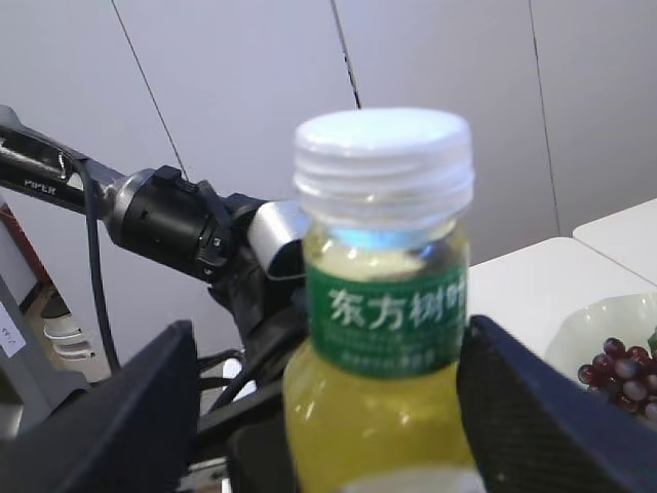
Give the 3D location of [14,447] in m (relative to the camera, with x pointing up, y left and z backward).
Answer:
(-0.031, 0.044, -0.071)

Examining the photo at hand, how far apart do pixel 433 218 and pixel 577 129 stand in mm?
1288

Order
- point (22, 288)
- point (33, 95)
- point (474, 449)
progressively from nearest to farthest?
point (474, 449) → point (33, 95) → point (22, 288)

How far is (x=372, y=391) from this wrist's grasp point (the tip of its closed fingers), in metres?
0.017

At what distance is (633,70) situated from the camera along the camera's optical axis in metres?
1.214

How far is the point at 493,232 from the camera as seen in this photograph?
50.21 inches

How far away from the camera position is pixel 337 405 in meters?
0.117

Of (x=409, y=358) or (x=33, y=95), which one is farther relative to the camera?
(x=33, y=95)

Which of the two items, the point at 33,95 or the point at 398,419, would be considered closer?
the point at 398,419

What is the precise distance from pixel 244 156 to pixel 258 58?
0.688ft

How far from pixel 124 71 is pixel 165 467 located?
105.9 centimetres

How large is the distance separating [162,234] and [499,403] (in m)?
0.311

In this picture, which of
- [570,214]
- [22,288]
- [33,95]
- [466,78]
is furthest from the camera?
[22,288]

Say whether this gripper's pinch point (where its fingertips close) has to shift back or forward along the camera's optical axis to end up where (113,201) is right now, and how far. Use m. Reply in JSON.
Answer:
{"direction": "forward", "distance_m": 0.253}

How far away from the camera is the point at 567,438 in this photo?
72 millimetres

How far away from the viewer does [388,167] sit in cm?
10.3

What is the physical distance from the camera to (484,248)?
4.210ft

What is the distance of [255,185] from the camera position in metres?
1.143

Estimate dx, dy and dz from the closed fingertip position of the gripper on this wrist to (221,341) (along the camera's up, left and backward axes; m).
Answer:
(-0.252, 0.266, -1.113)

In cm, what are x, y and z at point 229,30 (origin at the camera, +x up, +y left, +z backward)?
(40.1, 20.5, -102.9)

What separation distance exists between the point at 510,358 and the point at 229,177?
3.518 ft

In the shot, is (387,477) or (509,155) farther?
(509,155)

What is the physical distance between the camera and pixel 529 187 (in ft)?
4.122

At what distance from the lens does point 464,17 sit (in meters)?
1.097

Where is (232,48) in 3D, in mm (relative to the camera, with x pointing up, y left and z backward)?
(368, 201, -1041)

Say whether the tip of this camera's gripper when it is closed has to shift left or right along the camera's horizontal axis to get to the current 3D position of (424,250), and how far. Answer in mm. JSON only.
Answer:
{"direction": "right", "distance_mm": 21}

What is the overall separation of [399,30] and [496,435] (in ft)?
3.580
